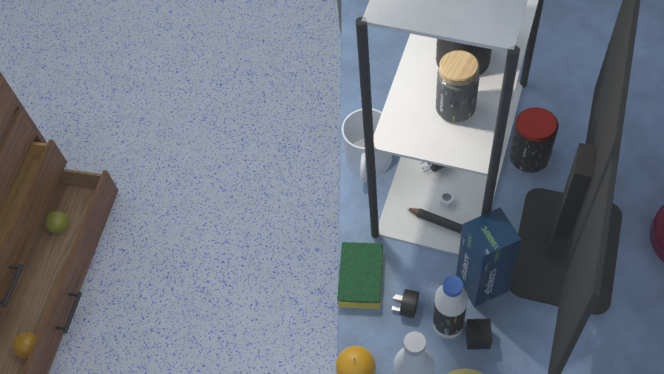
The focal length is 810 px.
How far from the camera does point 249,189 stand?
240.9 centimetres

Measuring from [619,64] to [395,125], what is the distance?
0.333 m

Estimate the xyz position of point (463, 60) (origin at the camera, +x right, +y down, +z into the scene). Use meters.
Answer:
(0.189, -0.181, 1.166)

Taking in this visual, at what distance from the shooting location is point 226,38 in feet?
8.959

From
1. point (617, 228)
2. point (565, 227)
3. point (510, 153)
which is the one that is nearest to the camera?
point (565, 227)

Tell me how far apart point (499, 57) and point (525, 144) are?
0.670 feet

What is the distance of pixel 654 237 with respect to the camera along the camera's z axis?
1.388 meters

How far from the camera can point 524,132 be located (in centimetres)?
142.2

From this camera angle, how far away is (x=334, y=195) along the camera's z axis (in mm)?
2376

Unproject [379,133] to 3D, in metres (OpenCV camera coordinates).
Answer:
(0.073, -0.082, 1.237)

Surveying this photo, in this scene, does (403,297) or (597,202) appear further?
(403,297)

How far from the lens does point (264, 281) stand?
88.51 inches

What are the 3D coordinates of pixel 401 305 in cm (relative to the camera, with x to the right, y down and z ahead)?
(11.5, 19.7, 135.2)

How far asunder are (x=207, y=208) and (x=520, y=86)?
1106mm

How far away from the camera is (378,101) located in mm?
1620

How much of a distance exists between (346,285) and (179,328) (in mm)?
947

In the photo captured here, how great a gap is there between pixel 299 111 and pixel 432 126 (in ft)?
4.404

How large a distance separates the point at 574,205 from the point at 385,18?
460 mm

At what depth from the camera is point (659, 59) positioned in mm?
1620

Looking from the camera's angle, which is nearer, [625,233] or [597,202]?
[597,202]

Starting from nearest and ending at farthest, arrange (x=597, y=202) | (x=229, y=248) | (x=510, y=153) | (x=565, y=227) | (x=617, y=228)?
(x=597, y=202), (x=565, y=227), (x=617, y=228), (x=510, y=153), (x=229, y=248)

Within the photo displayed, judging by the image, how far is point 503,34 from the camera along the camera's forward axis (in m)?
0.964
